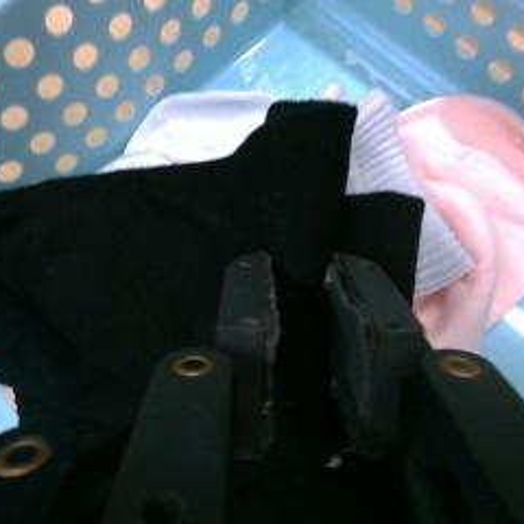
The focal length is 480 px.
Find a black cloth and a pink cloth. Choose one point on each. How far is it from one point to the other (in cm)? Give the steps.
Black cloth: pixel (70, 267), depth: about 16.7 cm
Pink cloth: pixel (498, 188), depth: about 16.2 cm
Gap in the image plane: about 15.1 cm
Depth gap = 16.7 - 16.2 = 0.5 cm
Total distance = sqrt(gap in the image plane^2 + depth gap^2) = sqrt(15.1^2 + 0.5^2) = 15.1 cm
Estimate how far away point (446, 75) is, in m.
0.184
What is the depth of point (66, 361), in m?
0.162
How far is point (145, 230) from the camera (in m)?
0.166
